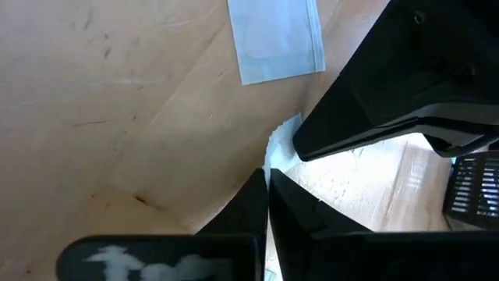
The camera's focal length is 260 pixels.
wrist-cam TCP alignment to the small white packet seen at [276, 24]: Right 0 cm, up 6 cm.
forward distance from the jaw tips along the tool axis to the small white packet seen at [276, 24]: 3 cm.
